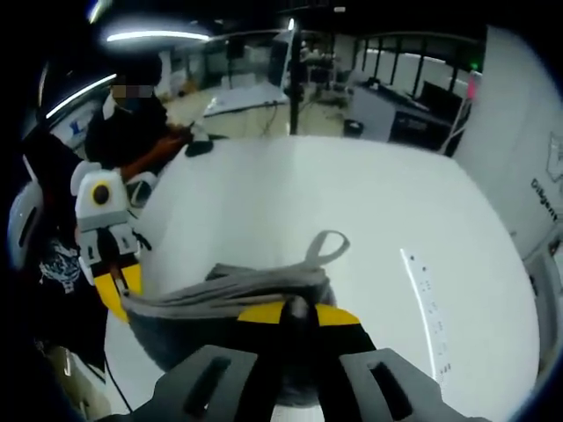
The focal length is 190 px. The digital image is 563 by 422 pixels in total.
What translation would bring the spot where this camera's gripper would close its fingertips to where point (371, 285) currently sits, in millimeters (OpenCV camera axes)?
(113, 50, 139)

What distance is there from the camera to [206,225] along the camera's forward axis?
0.331m

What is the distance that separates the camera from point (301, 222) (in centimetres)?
34.5

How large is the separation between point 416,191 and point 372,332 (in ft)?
1.294

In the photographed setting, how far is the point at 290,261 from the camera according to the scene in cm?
29.4

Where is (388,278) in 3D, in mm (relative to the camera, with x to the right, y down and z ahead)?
(159, 99, 274)

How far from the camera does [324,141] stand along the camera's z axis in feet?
1.870

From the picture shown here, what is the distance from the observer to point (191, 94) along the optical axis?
3263 millimetres

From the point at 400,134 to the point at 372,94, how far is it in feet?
2.041

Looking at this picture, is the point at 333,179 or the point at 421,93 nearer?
the point at 333,179

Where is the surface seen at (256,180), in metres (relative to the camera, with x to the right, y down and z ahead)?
(-0.086, -0.090, 0.421)

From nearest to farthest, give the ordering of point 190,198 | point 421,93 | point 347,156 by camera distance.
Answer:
point 190,198
point 347,156
point 421,93

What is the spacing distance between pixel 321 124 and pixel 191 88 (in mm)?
3431

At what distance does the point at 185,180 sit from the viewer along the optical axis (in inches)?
16.49

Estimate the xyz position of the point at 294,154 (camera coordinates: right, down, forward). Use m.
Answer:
(0.002, -0.183, 0.503)

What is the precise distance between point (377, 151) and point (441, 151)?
2273mm

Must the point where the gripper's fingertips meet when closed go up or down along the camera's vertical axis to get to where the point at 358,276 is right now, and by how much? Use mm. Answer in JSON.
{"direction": "down", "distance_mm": 36}

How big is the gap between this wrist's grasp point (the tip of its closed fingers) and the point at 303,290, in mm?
15

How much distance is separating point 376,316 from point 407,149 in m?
0.651

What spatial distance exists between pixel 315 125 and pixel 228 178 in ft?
8.073

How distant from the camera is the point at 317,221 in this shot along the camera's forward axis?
0.350 metres

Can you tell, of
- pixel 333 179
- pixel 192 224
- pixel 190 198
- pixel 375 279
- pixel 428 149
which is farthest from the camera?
pixel 428 149

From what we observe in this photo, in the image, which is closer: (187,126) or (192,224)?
(192,224)

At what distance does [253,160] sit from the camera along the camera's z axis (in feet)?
1.566

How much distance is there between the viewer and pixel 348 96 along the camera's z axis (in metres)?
2.636

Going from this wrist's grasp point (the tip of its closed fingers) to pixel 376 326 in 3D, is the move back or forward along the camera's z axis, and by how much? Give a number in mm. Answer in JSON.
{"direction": "forward", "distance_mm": 95}

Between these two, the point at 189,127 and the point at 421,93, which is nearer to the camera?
the point at 189,127
